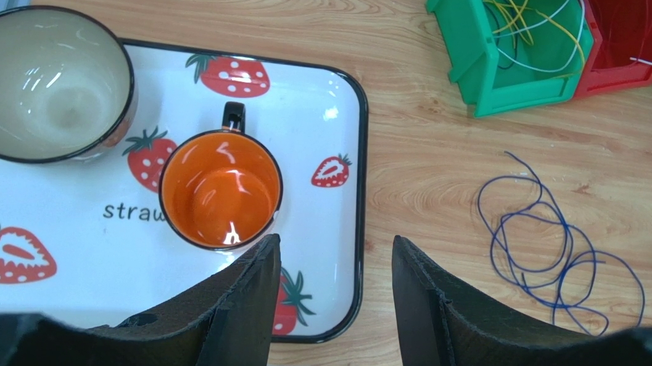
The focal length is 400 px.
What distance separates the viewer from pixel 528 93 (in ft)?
1.35

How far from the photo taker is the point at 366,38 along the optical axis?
1.458 feet

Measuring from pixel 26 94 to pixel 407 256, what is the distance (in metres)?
0.36

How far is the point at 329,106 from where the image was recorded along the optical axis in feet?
1.35

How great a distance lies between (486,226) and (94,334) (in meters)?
0.42

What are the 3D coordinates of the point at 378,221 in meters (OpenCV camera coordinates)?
(0.052, 0.038, 0.395)

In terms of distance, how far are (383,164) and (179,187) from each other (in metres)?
0.20

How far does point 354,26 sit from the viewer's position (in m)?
0.45

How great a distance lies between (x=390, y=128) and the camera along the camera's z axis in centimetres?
42.3

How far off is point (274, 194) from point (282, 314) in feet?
0.39

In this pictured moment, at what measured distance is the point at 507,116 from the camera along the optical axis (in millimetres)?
448

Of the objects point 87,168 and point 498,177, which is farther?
point 498,177

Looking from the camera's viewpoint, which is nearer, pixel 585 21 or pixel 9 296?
pixel 9 296

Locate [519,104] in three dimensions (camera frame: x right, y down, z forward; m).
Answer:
(0.204, -0.083, 0.416)

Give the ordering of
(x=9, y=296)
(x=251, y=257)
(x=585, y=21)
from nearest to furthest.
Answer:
(x=251, y=257), (x=9, y=296), (x=585, y=21)

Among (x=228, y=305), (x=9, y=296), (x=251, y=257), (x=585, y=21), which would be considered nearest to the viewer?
(x=228, y=305)

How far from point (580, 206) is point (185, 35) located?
18.18 inches

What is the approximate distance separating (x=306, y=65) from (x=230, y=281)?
0.34 meters

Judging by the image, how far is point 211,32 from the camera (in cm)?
41.7

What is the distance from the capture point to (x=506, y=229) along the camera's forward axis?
0.41 metres

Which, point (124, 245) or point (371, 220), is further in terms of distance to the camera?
point (371, 220)

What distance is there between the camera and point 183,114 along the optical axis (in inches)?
15.30

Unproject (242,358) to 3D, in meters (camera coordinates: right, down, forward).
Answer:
(-0.019, 0.040, 0.090)
